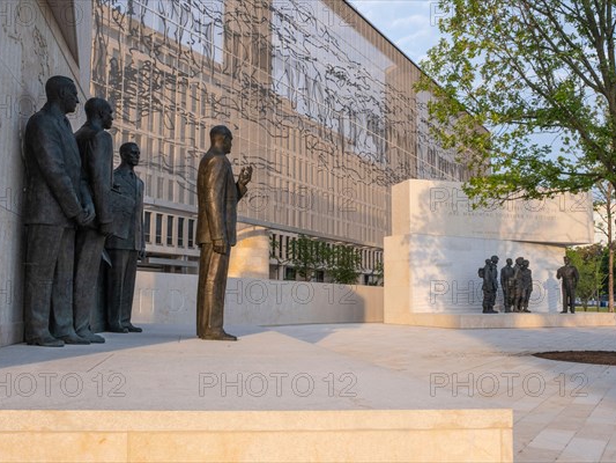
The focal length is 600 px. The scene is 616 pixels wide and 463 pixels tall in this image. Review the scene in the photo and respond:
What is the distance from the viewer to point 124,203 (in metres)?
7.65

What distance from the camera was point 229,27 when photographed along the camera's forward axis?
1499 inches

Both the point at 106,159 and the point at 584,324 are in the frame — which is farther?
the point at 584,324

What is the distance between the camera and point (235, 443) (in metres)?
2.68

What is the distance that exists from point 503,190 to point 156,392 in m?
10.4

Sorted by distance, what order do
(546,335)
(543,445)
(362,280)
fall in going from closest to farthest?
(543,445) < (546,335) < (362,280)

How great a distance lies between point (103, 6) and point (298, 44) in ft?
55.1

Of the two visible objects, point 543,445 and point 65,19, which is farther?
point 65,19

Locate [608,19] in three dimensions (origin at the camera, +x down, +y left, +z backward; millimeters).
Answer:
(-4178, -5919, -11781)

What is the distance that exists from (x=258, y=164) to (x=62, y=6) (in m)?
33.4

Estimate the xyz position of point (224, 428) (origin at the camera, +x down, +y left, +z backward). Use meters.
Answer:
(0.88, 0.37, -2.67)

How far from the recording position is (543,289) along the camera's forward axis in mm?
29236

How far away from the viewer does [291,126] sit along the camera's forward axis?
44353 mm

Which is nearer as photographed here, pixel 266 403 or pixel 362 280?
pixel 266 403

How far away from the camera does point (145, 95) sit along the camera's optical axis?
33280 mm

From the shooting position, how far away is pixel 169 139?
1407 inches

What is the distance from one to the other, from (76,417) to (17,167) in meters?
3.61

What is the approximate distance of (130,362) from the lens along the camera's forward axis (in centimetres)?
423

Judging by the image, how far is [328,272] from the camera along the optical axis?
47.6 m

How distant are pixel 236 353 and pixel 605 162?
30.4ft

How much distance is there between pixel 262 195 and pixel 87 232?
112ft

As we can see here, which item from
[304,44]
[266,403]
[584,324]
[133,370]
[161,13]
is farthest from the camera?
[304,44]

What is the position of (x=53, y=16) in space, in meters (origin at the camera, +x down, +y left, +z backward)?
(-2.53, 3.00, -7.11)
